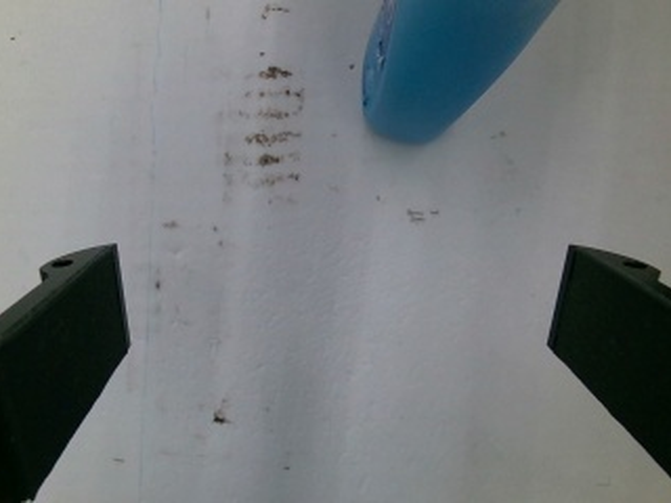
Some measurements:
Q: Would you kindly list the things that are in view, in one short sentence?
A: In view are a smooth blue object with a rounded end, two black gripper fingers, and a pale surface with brown marks.
Q: what is distance between the spot at pixel (x=101, y=116) and the spot near (x=441, y=63)
[inches]
A: 6.9 inches
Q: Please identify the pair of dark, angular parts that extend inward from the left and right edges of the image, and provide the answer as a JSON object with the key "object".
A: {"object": "gripper fingers"}
Q: Distance of the spot near (x=441, y=63) from camera < 9.6 inches? Yes or no?
A: yes
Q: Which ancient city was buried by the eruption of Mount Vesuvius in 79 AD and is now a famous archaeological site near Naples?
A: Pompeii
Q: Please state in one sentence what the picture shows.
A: The picture shows a blue, rounded object near the top of a stained, whitish surface, with a black gripper finger on either side of the view.
Q: What's the distance from my viewpoint to the spot at pixel (x=250, y=233)? [inches]
A: 9.1 inches
